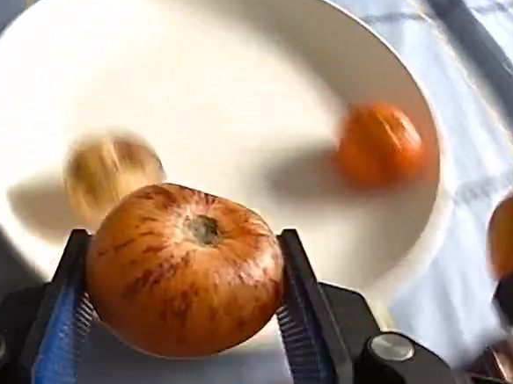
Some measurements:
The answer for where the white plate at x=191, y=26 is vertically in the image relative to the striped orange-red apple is up.
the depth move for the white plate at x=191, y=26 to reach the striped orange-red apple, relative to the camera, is closer
